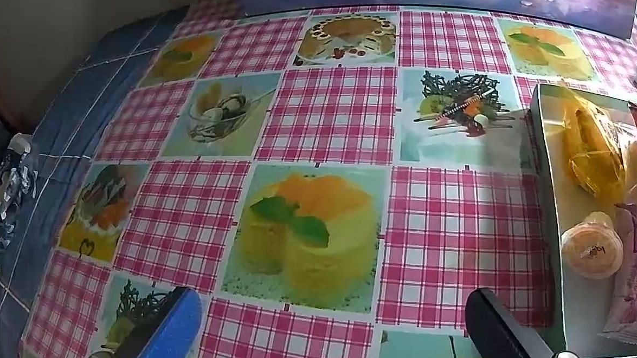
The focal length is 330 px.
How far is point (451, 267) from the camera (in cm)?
21.5
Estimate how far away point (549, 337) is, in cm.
17.3
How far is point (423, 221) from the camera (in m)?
0.24
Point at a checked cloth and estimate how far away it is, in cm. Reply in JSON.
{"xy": [322, 129], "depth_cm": 29.8}
